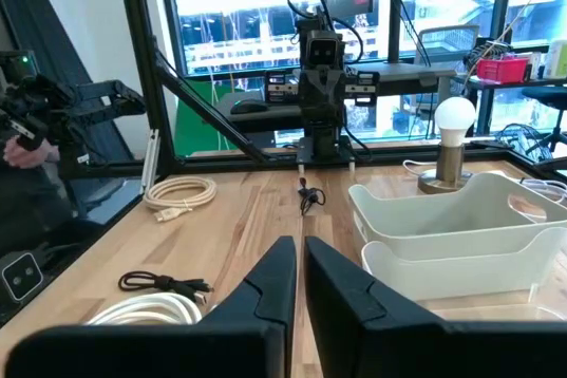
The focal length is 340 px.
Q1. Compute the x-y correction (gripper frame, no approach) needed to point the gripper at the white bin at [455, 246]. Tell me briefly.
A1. Shift 6.3 inches right and 4.1 inches down.

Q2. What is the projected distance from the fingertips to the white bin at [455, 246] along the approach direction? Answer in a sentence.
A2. To be level with the white bin at [455, 246], the gripper must still advance 7.2 inches.

